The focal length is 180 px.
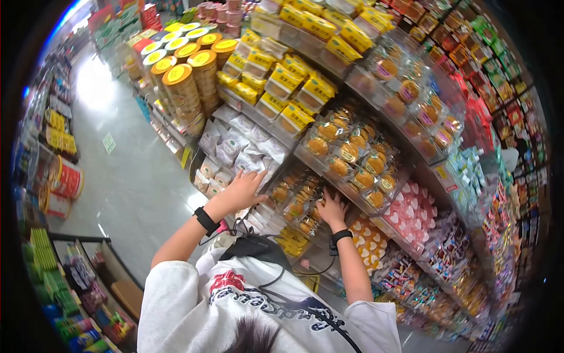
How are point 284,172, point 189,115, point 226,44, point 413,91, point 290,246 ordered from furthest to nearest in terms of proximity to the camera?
point 290,246 → point 284,172 → point 189,115 → point 226,44 → point 413,91

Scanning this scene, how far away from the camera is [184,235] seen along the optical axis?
304mm

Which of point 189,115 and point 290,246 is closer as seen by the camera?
point 189,115

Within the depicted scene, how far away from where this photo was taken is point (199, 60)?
0.35 meters

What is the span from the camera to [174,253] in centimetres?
28.5

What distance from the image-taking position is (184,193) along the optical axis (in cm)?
122.7

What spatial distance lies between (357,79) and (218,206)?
0.42 m

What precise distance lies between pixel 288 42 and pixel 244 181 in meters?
0.37

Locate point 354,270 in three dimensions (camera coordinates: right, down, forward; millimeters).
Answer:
(167, 225, 389)

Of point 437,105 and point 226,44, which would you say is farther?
point 226,44

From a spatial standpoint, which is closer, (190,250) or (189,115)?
(190,250)

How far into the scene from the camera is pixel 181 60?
0.39 m

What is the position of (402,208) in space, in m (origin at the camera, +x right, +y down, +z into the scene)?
(0.381, 0.092, 0.512)

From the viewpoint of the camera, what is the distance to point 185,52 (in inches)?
14.35

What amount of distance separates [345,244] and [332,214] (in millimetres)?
116

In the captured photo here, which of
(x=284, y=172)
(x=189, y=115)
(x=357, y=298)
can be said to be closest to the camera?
(x=357, y=298)

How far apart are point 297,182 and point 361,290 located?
16.58 inches

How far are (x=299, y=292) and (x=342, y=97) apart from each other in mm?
517

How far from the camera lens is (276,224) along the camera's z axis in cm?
81.8

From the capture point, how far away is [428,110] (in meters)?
0.28

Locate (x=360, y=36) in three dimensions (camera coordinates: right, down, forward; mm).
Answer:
(143, -282, 250)

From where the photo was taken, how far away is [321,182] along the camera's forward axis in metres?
0.67

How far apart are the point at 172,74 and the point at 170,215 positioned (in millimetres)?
1147
